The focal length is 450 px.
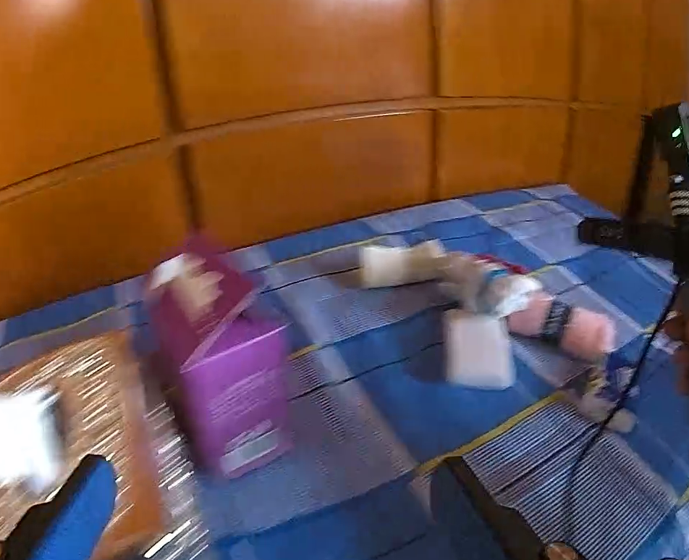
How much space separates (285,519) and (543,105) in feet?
2.718

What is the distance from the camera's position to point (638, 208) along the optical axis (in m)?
1.070

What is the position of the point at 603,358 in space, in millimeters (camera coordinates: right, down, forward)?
(254, 67, 376)

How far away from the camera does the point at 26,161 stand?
40.5 centimetres

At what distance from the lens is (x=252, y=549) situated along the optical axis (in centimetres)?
24.4

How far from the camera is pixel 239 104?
1.684 ft

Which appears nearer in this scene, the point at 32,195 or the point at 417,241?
the point at 32,195

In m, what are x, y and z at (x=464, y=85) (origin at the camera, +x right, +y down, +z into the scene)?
(0.202, -0.315, 0.659)

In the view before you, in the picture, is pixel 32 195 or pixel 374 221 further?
pixel 374 221

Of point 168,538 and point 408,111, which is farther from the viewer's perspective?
point 408,111

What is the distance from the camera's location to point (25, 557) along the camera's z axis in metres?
0.054

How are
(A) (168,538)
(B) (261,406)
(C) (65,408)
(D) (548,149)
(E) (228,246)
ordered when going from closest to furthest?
(A) (168,538) → (C) (65,408) → (B) (261,406) → (E) (228,246) → (D) (548,149)

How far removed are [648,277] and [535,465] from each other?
429 millimetres

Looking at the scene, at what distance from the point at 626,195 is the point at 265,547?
1267 mm

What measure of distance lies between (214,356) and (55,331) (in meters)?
0.321

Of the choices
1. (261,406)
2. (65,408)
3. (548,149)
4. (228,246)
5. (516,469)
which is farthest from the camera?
(548,149)

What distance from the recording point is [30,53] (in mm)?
352

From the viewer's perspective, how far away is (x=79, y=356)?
24.7cm

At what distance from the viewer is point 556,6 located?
0.665m

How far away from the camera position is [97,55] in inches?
15.61

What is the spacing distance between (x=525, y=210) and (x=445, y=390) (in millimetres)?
462

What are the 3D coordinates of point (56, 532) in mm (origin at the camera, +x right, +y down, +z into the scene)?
(-56, 50, 64)

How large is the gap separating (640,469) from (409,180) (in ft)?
1.729
